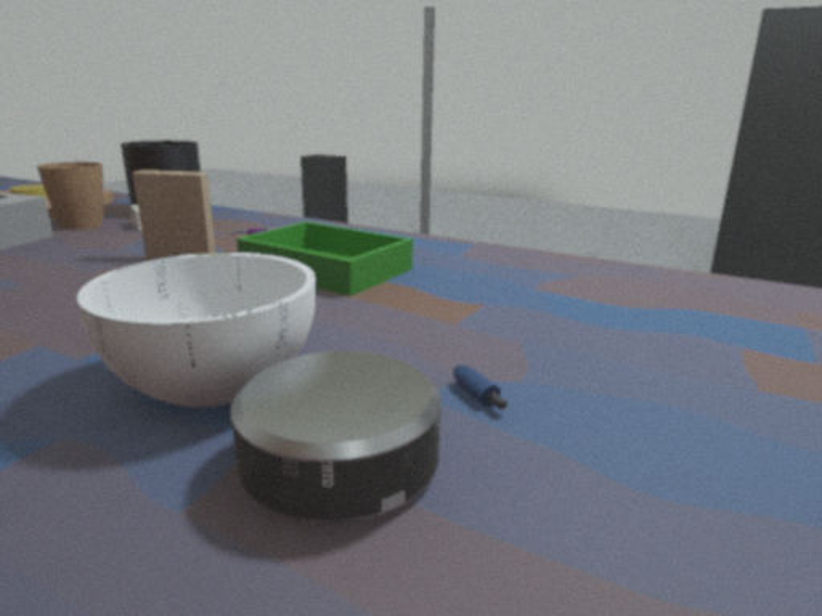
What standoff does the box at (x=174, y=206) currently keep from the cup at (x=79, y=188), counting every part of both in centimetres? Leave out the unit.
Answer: 15.2
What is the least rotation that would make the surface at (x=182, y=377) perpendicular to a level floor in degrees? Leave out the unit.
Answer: 22
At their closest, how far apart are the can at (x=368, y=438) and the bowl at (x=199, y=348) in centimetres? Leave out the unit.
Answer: 1.0
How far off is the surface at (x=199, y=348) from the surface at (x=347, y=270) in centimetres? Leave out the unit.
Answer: 20.5
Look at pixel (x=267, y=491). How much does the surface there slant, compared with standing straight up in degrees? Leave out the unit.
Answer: 0
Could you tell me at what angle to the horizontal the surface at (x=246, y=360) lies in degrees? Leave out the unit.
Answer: 74
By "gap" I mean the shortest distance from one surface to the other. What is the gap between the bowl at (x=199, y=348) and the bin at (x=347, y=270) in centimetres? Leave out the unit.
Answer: 10.1
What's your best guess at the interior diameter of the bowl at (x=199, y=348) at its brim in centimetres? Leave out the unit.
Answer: 10.5
